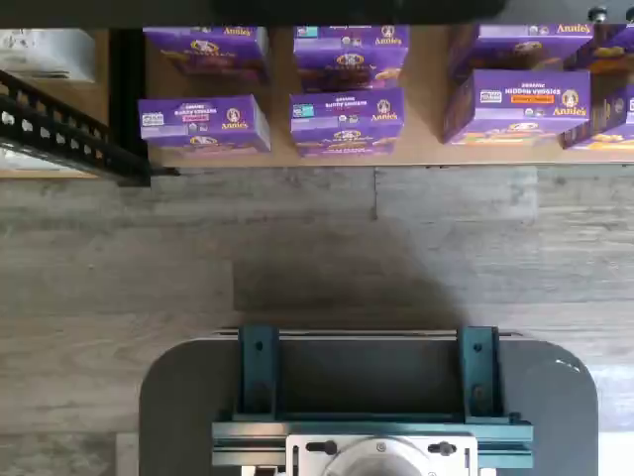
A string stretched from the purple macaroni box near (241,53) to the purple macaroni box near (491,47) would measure thirty-three centimetres.
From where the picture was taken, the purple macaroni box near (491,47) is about seventy-eight centimetres away.
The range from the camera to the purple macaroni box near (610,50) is eighty-one centimetres.
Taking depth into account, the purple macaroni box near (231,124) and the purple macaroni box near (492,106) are thirty-one centimetres apart.
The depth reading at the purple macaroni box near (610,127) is seventy-seven centimetres.
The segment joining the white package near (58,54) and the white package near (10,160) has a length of sixteen centimetres.
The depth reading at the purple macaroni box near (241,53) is eighty centimetres.
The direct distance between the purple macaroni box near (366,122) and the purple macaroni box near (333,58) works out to ten centimetres.
